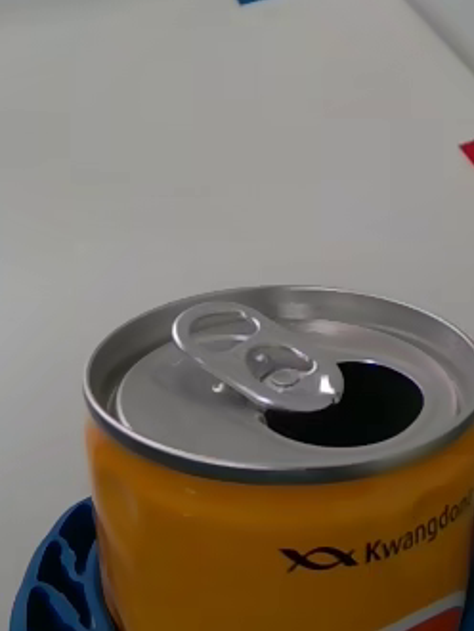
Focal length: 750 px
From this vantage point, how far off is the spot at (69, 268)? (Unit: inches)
16.1
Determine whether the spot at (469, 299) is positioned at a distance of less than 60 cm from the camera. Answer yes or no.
yes
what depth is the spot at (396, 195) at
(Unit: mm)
418
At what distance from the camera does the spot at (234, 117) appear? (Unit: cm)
46.5
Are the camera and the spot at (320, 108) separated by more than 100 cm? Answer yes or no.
no
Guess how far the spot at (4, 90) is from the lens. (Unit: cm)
49.7
